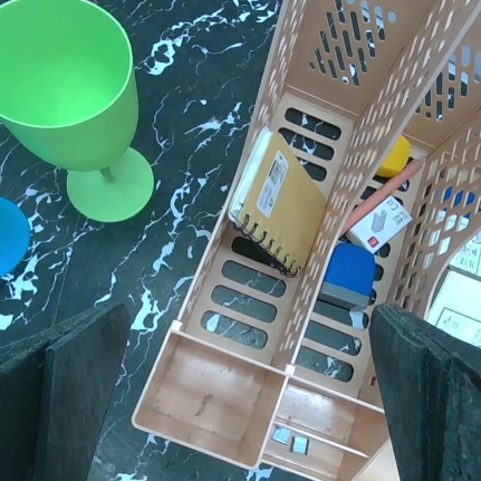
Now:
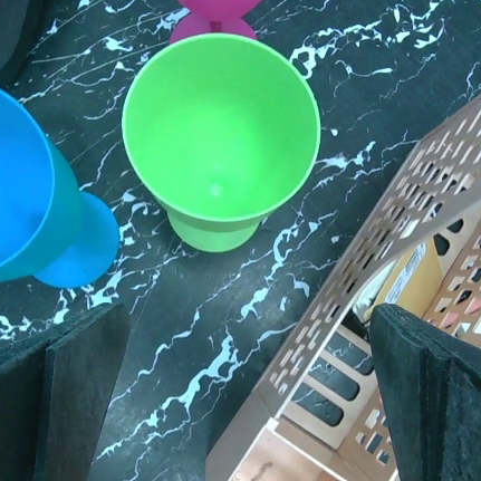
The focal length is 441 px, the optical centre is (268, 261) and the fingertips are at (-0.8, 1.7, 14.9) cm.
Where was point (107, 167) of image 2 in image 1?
[7, 171]
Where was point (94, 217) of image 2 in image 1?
out of view
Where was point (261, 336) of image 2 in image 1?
[176, 284]
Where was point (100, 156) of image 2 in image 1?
out of view
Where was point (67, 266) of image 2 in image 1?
out of view
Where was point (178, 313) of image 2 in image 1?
[95, 280]
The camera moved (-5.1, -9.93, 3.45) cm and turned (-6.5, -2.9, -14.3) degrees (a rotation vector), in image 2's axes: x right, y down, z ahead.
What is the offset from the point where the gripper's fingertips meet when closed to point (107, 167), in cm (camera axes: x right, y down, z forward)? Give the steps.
Same point in image 1: (7, 171)
Lens distortion: small
Corrected for the turn = (7, 171) rotated by (6.5, 2.9, 14.3) degrees = (63, 61)
Parallax in y = 61 - 167 = -106 px
Pixels from centre = 61 - 261 = -200 px
Depth = (focal length · move down - pixels from centre · move ahead) / parallax = (441 · (-9.93) - (-200) · 3.45) / (-106) = (-4379.13 - (-690)) / (-106) = -3689.13 / (-106) = 34.8 cm
Right of the camera = (x - centre x) · depth / focal length = (107 - 268) · 34.8 / 441 = -12.7 cm
Down from the camera = (y - centre y) · depth / focal length = (167 - 261) · 34.8 / 441 = -7.4 cm
From the fingertips = (right, down, depth) - fingertips = (-12.7, -7.4, 34.8) - (-0.8, 1.7, 14.9) = (-11.9, -9.1, 19.9) cm
Would the fingertips close on that exact spot? no
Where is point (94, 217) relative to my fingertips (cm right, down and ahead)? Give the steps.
Same point in image 1: out of view, so can't triangulate
Depth ≈ 33.3 cm
Right of the camera ≈ -13.3 cm
Down from the camera ≈ -3.4 cm
From the fingertips = (right, down, depth) - fingertips = (-13.3, -3.4, 33.3) - (-0.8, 1.7, 14.9) = (-12.5, -5.1, 18.4) cm
Would the fingertips close on that exact spot? no
